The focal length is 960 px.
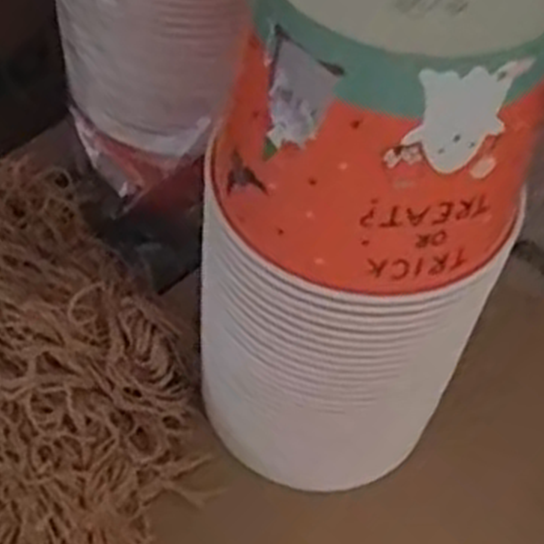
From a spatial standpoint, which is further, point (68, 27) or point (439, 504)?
point (439, 504)

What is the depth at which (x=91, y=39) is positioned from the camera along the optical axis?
56.8cm

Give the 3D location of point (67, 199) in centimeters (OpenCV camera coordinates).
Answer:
(-15.1, -5.3, 70.1)

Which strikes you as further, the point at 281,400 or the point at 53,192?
the point at 53,192

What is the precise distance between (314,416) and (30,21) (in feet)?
1.539

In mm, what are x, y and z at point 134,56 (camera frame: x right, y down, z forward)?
(-81, -128, 564)

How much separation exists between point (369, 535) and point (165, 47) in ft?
1.106

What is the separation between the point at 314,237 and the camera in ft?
1.423

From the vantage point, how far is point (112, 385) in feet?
2.040

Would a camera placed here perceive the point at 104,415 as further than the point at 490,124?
Yes

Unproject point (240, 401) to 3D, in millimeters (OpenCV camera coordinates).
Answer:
(-20, 82, 604)

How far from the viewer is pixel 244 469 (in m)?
0.642

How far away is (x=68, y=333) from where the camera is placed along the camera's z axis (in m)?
0.620

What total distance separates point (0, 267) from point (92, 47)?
6.40 inches

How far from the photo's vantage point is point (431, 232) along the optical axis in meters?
0.427

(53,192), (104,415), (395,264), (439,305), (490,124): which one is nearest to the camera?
(490,124)

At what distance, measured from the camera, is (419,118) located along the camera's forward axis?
37.4 centimetres

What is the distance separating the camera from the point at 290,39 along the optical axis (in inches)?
14.89

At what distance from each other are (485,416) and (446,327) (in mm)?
118

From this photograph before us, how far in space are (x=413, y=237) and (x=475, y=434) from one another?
27.1cm

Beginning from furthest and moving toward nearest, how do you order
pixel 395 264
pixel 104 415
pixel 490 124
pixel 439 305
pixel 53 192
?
pixel 53 192 > pixel 104 415 > pixel 439 305 > pixel 395 264 > pixel 490 124

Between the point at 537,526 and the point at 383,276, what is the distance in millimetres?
273

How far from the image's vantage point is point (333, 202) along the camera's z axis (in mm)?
417
